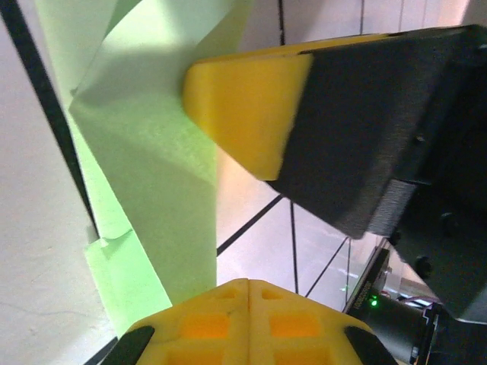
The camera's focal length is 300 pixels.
Which one is closer up, the point at (307, 279) or the point at (64, 173)?
point at (64, 173)

how far apart the point at (275, 297) and the paper at (153, 168)
I need it in centimetres. A rough figure will do. Number only.
5

Work out how far the paper at (153, 168) is from the camera's viewpoint. I need it in centimetres. A rough figure will do. Number only.
9

the depth at the point at (11, 218) (centimetres)? A rough figure will do. Number only.
7

hey which is further back, the point at (243, 87) or the point at (285, 276)
point at (285, 276)

What is the distance between the camera and the point at (59, 274) (centimetres)? A rough figure will do. Number only.
8

How far away from the viewer does the point at (275, 297) sit (centimetres)? A rough figure will do. Number only.
8

